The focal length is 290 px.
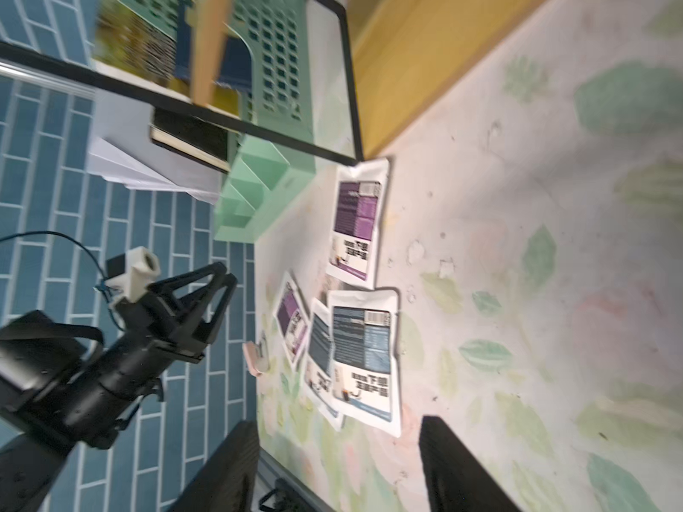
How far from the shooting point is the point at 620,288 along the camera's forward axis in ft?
0.499

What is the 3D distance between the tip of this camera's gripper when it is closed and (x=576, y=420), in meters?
0.151

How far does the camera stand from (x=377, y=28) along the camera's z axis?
334mm

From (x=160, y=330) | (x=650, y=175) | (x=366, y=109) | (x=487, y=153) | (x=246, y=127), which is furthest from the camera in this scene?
(x=366, y=109)

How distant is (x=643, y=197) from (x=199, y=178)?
0.627 meters

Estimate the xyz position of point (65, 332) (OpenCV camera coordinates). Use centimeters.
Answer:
(-26.9, 6.9, 26.6)

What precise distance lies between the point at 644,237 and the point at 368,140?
0.251 m

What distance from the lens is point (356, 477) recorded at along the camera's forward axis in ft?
1.039

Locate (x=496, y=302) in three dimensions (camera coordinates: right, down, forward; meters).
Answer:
(0.107, 0.030, 0.204)

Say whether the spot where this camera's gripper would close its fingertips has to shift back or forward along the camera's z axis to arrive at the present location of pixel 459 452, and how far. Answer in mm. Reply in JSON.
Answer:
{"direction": "back", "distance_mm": 18}

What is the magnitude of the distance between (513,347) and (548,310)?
0.103 feet

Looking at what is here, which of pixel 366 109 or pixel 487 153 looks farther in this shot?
pixel 366 109

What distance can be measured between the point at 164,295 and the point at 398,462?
276 millimetres

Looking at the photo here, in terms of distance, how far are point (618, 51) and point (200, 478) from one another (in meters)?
0.254

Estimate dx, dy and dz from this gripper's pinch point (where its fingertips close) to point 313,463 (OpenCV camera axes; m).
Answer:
(-0.037, 0.222, 0.306)

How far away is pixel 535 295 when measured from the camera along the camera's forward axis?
18.4 cm

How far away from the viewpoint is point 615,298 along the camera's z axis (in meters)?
0.153

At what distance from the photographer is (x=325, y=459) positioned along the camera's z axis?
37.3 centimetres

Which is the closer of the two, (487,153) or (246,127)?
(487,153)

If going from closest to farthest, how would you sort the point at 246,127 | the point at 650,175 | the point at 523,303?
the point at 650,175 < the point at 523,303 < the point at 246,127

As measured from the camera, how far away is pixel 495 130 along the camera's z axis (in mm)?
215

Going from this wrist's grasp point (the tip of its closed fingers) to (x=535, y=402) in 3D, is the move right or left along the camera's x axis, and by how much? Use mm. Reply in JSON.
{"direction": "right", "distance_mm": 121}

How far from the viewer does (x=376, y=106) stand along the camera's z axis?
1.074ft

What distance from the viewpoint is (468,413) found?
214 mm

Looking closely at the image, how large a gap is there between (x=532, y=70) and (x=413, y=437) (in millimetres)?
277

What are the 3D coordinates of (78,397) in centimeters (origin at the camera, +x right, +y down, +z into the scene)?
(-25.4, 12.7, 26.3)

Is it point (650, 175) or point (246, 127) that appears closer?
point (650, 175)
